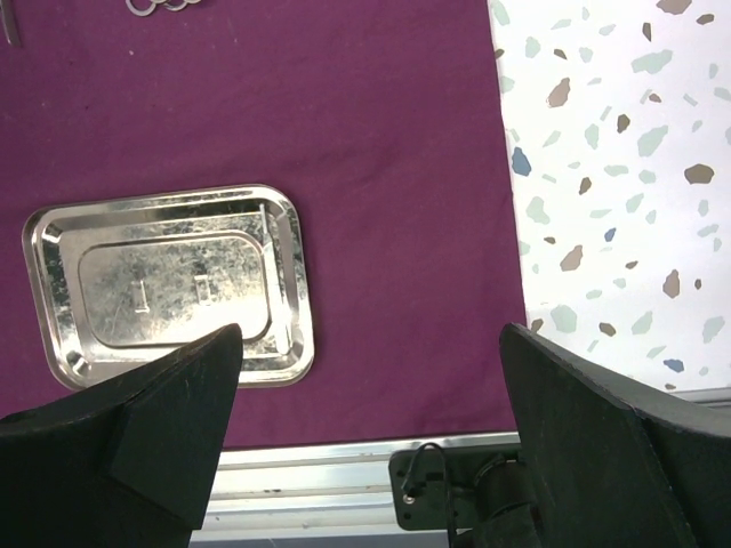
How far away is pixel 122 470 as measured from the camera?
0.259 ft

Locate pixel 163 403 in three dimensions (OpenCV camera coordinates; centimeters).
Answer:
(-4.5, 2.6, 9.5)

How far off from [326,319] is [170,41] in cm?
24.7

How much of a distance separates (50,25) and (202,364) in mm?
388

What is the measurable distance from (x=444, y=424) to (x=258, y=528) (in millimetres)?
205

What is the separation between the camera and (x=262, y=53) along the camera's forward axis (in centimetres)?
33.5

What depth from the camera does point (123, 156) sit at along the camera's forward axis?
362 millimetres

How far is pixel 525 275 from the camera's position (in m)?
0.345

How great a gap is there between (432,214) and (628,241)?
0.147m

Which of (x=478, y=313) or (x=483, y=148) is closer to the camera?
(x=483, y=148)

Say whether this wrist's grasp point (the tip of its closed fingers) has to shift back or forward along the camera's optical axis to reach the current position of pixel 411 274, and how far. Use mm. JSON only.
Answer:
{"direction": "forward", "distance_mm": 204}

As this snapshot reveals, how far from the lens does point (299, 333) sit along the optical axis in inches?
14.53

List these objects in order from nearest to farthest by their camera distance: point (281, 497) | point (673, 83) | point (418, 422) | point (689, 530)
1. point (689, 530)
2. point (673, 83)
3. point (418, 422)
4. point (281, 497)

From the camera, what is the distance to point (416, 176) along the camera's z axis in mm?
339

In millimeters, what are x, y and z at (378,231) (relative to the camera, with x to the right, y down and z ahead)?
(3, -39, 350)

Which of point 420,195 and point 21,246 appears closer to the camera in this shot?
point 420,195

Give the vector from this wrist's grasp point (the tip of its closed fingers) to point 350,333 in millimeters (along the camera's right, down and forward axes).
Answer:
(-19, 25, 219)

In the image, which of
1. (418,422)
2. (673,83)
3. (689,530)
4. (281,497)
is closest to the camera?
(689,530)

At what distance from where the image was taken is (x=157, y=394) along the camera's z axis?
0.299 feet

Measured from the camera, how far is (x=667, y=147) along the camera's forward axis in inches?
12.44

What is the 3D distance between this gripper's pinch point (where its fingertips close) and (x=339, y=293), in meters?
0.216

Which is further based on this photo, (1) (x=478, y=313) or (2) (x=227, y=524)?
(2) (x=227, y=524)

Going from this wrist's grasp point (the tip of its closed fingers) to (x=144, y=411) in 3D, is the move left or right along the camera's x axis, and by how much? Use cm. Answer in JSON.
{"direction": "left", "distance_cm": 4.3}

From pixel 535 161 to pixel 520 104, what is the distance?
42 millimetres

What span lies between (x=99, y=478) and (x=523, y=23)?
0.355 m

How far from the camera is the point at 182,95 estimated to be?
13.70 inches

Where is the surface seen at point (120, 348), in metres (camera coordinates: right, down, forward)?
(-0.225, 0.060, 0.394)
